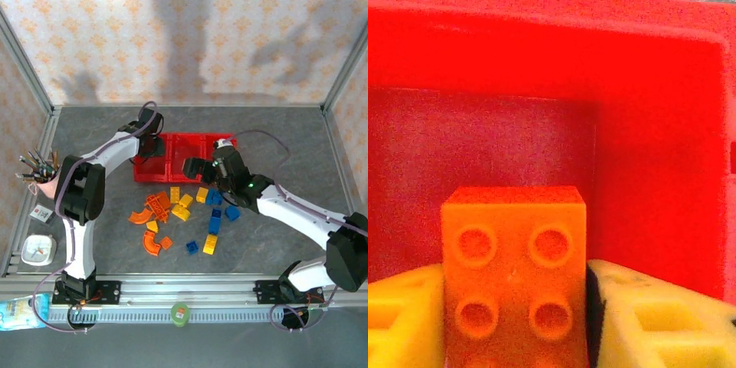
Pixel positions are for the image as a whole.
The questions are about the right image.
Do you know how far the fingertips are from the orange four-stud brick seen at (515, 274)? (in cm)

Straight-line range from the fingertips to the orange four-stud brick seen at (515, 274): 1.4 centimeters.

